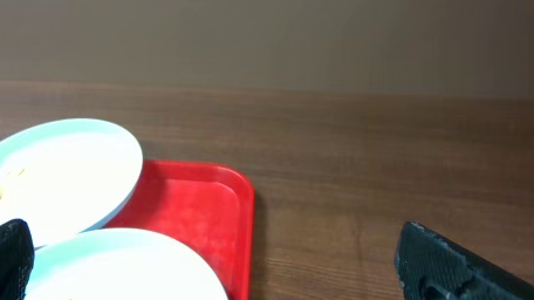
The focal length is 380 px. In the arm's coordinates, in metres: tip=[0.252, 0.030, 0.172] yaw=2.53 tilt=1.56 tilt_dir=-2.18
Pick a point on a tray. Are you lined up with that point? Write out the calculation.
Tray: at (193, 197)
Going straight down, the gripper lands: below the picture
Offset right in the picture ≈ -0.025 m
Offset up in the picture ≈ 0.231 m
Picture right, in the arm's axes = (cos(yaw), sin(yaw)) = (cos(2.53), sin(2.53)) = (-0.819, 0.574)
Picture up, in the arm's axes = (-sin(yaw), cos(yaw)) = (-0.574, -0.819)
Move = offset right × picture right + offset up × picture up = -0.025 × (-0.819, 0.574) + 0.231 × (-0.574, -0.819) = (-0.112, -0.204) m
Goal = tip + move = (0.252, 0.030) + (-0.112, -0.204) = (0.140, -0.174) m
Distance to move = √((-0.112)² + (-0.204)²) = 0.233 m
Lined up (within 0.02 m)? 0.233 ≥ 0.02, so no
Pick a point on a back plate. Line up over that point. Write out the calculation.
Back plate: at (49, 177)
Going straight down, the gripper lands: below the picture
Offset right in the picture ≈ -0.179 m
Offset up in the picture ≈ 0.255 m
Picture right, in the arm's axes = (cos(yaw), sin(yaw)) = (cos(2.53), sin(2.53)) = (-0.819, 0.574)
Picture up, in the arm's axes = (-sin(yaw), cos(yaw)) = (-0.574, -0.819)
Move = offset right × picture right + offset up × picture up = -0.179 × (-0.819, 0.574) + 0.255 × (-0.574, -0.819) = (0.000, -0.312) m
Goal = tip + move = (0.252, 0.030) + (0.000, -0.312) = (0.252, -0.282) m
Distance to move = √(0.000² + (-0.312)²) = 0.312 m
Lined up before moving (within 0.02 m)? 0.312 ≥ 0.02, so no
